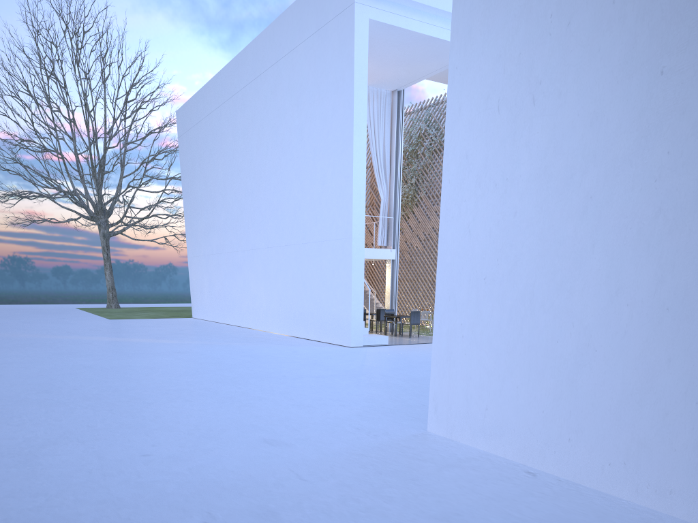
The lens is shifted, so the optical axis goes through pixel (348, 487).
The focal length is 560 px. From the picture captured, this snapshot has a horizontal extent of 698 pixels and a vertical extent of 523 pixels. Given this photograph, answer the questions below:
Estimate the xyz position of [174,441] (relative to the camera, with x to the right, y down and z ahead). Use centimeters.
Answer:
(-96, -25, 307)

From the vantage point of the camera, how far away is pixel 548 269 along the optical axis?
2437 millimetres

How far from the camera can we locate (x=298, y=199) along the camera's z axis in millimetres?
8297

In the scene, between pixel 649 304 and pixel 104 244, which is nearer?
pixel 649 304

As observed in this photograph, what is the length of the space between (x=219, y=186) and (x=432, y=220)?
165 inches

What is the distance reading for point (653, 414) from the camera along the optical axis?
214cm

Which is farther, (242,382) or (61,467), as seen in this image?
(242,382)

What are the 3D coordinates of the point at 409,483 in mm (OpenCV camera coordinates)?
(265, -13, 2461)

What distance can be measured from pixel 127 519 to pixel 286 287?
7.80 metres

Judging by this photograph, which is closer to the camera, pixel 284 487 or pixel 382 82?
pixel 284 487

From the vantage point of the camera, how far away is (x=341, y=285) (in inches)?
302

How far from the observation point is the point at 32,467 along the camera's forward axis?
2.62 meters

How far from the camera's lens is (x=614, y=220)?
2147mm

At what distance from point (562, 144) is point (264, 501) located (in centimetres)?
189

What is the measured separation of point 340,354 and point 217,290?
6238 millimetres

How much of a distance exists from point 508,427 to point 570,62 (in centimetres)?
149

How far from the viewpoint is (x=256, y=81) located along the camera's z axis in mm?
8809

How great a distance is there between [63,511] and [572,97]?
255 cm

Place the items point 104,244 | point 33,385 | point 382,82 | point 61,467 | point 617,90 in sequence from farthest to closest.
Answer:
point 104,244 > point 382,82 > point 33,385 > point 61,467 > point 617,90

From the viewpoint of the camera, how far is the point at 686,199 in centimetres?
191

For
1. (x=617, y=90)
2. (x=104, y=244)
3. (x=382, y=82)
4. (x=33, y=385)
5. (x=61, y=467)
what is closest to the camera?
(x=617, y=90)

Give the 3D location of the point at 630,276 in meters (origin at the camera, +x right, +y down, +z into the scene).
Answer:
(1.07, -0.80, 2.13)

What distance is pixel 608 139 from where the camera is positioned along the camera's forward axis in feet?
6.94
